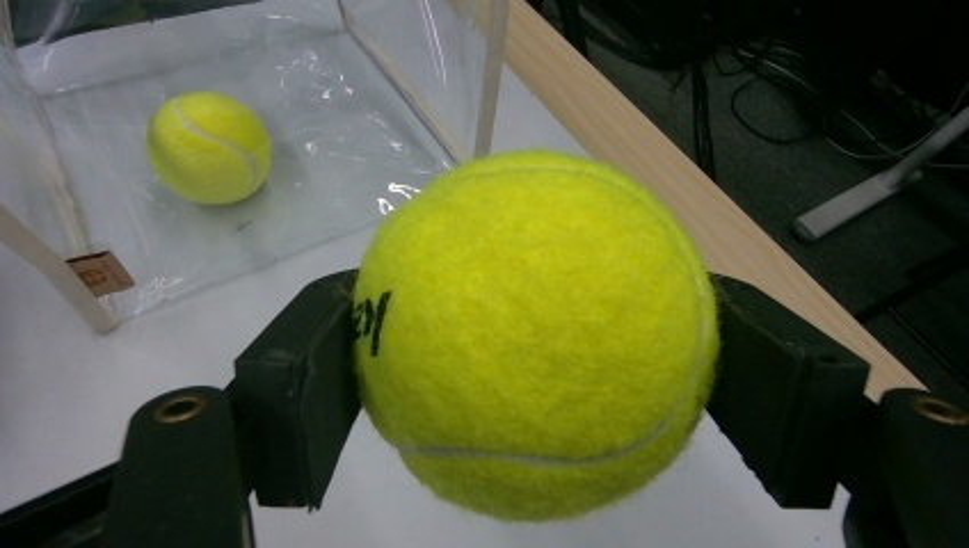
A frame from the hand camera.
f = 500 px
[INFO] the fuzzy yellow-green tennis ball at <535, 343>_width: 5.9 centimetres
